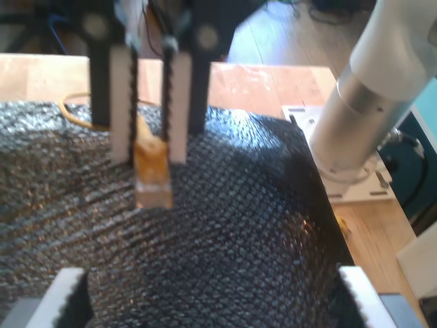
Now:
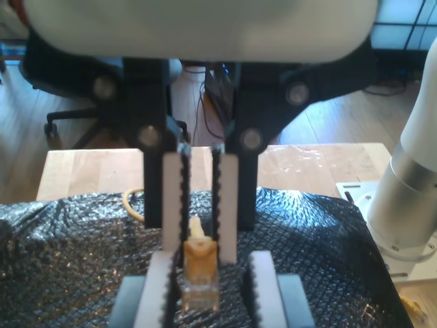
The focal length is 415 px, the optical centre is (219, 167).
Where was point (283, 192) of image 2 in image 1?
[229, 111]
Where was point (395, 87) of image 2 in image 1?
[343, 16]
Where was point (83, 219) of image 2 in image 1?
[9, 130]
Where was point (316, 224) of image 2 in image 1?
[261, 145]
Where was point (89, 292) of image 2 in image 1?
[18, 208]
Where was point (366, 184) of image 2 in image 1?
[310, 108]
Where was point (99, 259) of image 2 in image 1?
[28, 173]
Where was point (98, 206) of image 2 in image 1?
[26, 116]
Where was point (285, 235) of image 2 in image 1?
[229, 154]
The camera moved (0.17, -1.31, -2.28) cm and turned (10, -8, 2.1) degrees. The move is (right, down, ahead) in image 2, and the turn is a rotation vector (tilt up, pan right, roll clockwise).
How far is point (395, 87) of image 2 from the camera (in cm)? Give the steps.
In image 1: (343, 16)
Lens distortion: small
Without the rotation = (343, 16) rotated by (-10, 8, -2.1) degrees = (397, 83)
Disparity in y = 83 - 87 = -4 px, too small to triangulate
Estimated depth ≈ 233.0 cm
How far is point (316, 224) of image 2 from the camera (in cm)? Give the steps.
In image 1: (261, 145)
Lens distortion: small
Without the rotation = (261, 145) rotated by (-10, 8, -2.1) degrees = (322, 215)
Disparity in y = 215 - 224 = -9 px, too small to triangulate
Estimated depth ≈ 51.7 cm
